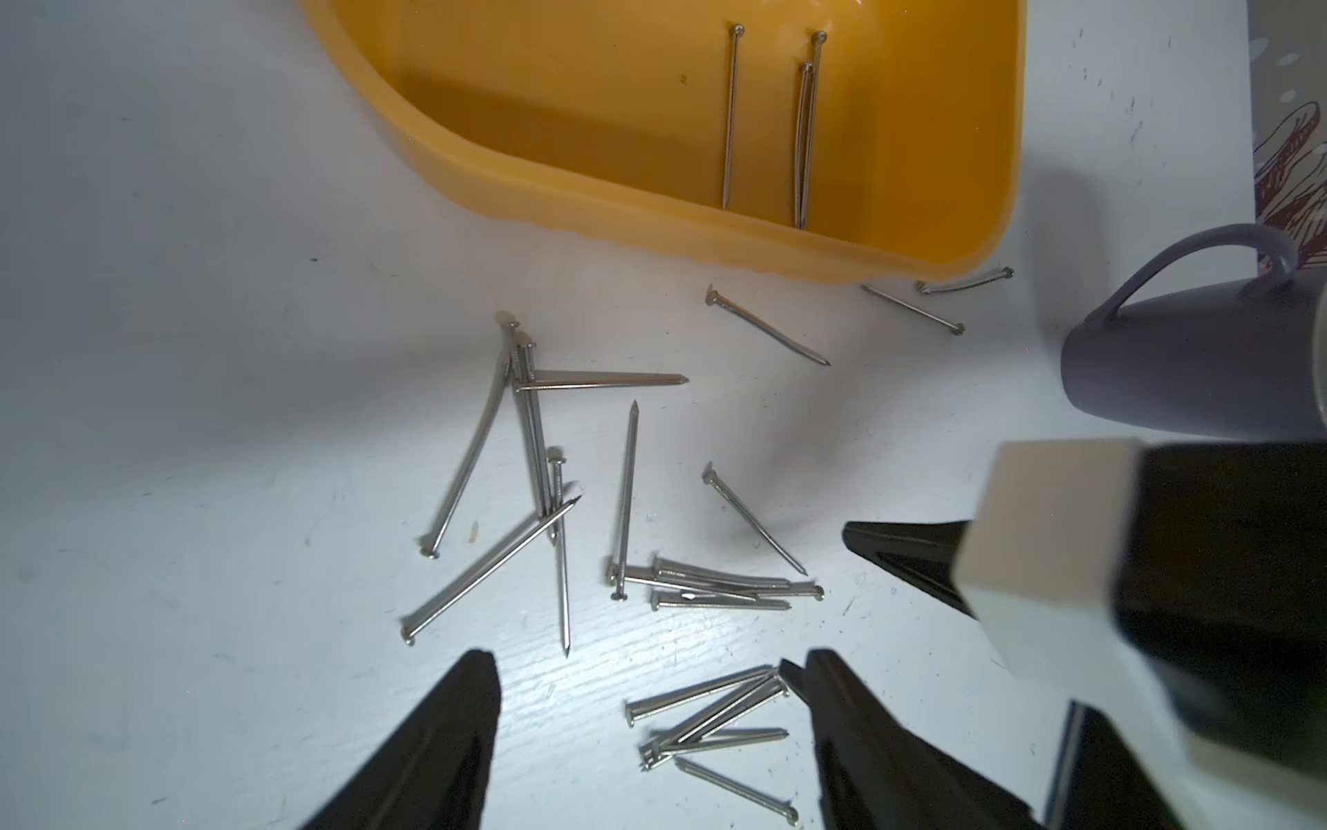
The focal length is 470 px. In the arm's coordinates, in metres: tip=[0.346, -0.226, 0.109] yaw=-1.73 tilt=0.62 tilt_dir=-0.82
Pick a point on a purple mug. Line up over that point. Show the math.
Purple mug: at (1205, 361)
Spot straight below the gripper: (560, 546)
Error right in the image ≈ 0.310 m
Error up in the image ≈ 0.072 m
Image right, in the arm's axes = (cos(yaw), sin(yaw)) = (cos(-1.73), sin(-1.73)) = (-0.159, -0.987)
Image up, in the arm's axes = (-sin(yaw), cos(yaw)) = (0.987, -0.159)
Move = error right · image right + error up · image up = 0.310 · (-0.159, -0.987) + 0.072 · (0.987, -0.159) = (0.022, -0.317) m
Goal = tip + move = (0.346, -0.226) + (0.022, -0.317) = (0.368, -0.543) m
Distance to move = √(0.022² + (-0.317)²) = 0.318 m
Lined up before moving (within 0.02 m)? 0.318 ≥ 0.02, so no
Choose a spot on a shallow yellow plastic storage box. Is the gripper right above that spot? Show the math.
Shallow yellow plastic storage box: at (555, 108)
Spot straight below the gripper: (560, 546)
Error right in the image ≈ -0.003 m
Error up in the image ≈ 0.159 m
Image right, in the arm's axes = (cos(yaw), sin(yaw)) = (cos(-1.73), sin(-1.73)) = (-0.159, -0.987)
Image up, in the arm's axes = (-sin(yaw), cos(yaw)) = (0.987, -0.159)
Move = error right · image right + error up · image up = -0.003 · (-0.159, -0.987) + 0.159 · (0.987, -0.159) = (0.157, -0.022) m
Goal = tip + move = (0.346, -0.226) + (0.157, -0.022) = (0.503, -0.248) m
Distance to move = √(0.157² + (-0.022)²) = 0.159 m
Lined up (within 0.02 m)? 0.159 ≥ 0.02, so no
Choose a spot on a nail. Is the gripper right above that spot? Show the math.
Nail: at (716, 298)
Spot straight below the gripper: (560, 546)
Error right in the image ≈ 0.067 m
Error up in the image ≈ 0.096 m
Image right, in the arm's axes = (cos(yaw), sin(yaw)) = (cos(-1.73), sin(-1.73)) = (-0.159, -0.987)
Image up, in the arm's axes = (-sin(yaw), cos(yaw)) = (0.987, -0.159)
Move = error right · image right + error up · image up = 0.067 · (-0.159, -0.987) + 0.096 · (0.987, -0.159) = (0.084, -0.081) m
Goal = tip + move = (0.346, -0.226) + (0.084, -0.081) = (0.430, -0.307) m
Distance to move = √(0.084² + (-0.081)²) = 0.117 m
Lined up (within 0.02 m)? 0.117 ≥ 0.02, so no
